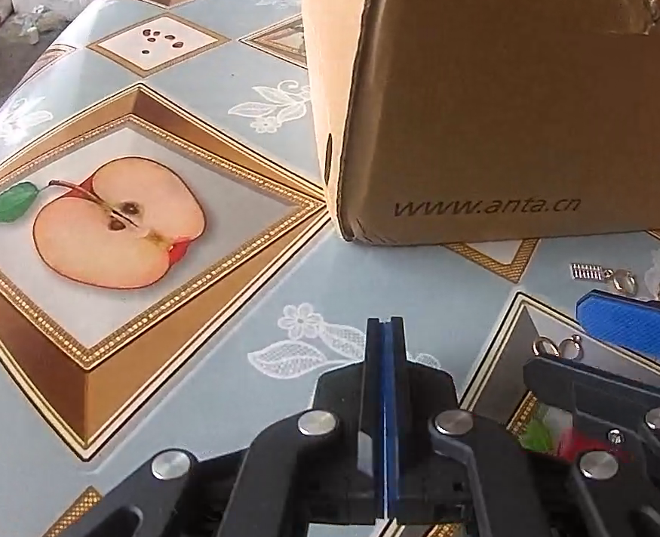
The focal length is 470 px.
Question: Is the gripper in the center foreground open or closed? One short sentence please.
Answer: The gripper is closed.

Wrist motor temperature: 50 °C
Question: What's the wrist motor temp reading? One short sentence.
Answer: The wrist motor temperature reads 50 °C.

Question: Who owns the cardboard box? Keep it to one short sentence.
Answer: I can't tell who owns the box from a photo.

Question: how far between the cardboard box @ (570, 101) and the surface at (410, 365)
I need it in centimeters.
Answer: The distance from the cardboard box @ (570, 101) to the surface at (410, 365) is 9.0 cm.

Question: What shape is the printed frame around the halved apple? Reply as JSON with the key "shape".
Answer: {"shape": "diamond"}

